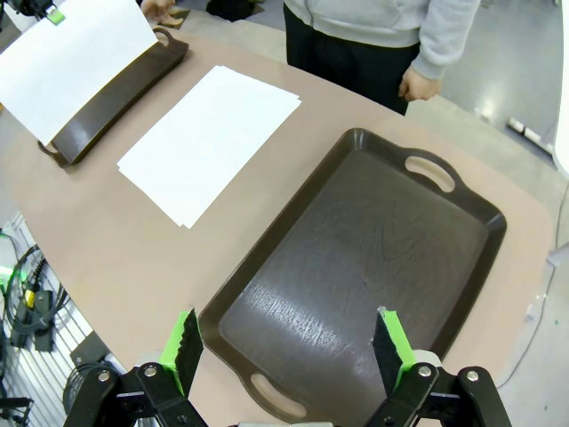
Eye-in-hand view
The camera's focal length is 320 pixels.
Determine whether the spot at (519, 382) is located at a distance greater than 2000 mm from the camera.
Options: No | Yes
No
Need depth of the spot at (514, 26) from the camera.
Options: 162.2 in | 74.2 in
74.2 in
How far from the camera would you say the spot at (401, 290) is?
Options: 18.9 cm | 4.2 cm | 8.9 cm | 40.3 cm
40.3 cm
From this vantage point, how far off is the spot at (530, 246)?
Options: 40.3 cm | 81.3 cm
40.3 cm
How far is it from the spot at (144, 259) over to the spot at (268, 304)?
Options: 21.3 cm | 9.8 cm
21.3 cm
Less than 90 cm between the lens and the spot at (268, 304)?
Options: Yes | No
Yes
